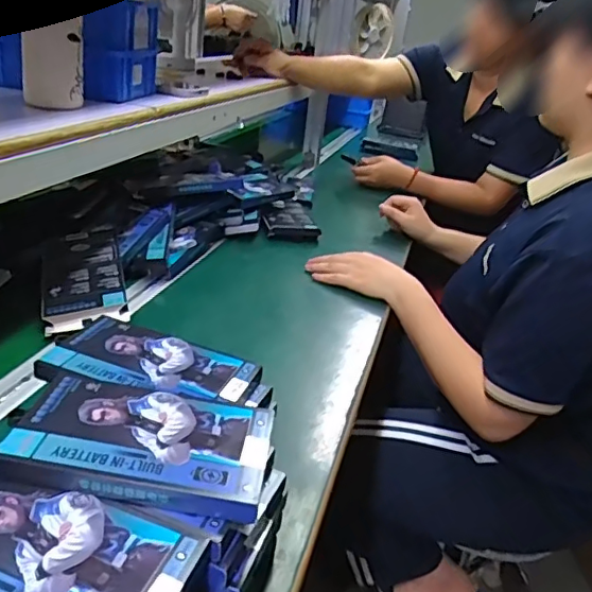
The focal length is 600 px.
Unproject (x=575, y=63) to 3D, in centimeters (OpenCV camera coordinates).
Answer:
(33.7, -28.1, 71.6)

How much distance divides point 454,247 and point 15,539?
92.0 cm

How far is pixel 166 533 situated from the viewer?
0.350 m

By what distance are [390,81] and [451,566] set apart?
1067 mm

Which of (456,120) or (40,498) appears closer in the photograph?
(40,498)

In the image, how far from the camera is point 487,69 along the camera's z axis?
4.630ft

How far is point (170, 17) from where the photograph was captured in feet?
3.818

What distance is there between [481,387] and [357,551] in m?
0.461

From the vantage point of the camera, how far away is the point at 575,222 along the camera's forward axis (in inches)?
28.32

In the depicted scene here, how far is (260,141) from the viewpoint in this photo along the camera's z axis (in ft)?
7.991

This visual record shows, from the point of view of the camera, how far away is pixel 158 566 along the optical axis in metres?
0.330

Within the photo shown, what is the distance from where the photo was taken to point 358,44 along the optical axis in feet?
6.673

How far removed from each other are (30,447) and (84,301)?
0.347m

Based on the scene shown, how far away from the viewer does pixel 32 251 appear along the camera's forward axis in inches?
30.04

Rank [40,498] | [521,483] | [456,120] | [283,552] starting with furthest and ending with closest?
[456,120] > [521,483] > [283,552] > [40,498]

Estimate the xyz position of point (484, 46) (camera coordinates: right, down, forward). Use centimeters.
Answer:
(44.0, -58.5, 138.4)

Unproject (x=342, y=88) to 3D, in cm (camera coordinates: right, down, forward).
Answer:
(11.0, -49.6, 141.1)

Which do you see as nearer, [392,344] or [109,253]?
[109,253]

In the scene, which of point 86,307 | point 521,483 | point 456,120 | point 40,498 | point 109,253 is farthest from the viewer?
point 456,120

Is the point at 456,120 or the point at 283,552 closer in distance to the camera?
the point at 283,552

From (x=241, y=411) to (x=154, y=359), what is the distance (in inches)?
4.46

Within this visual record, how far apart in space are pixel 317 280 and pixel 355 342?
0.404 feet

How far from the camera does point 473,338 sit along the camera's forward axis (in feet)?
2.730
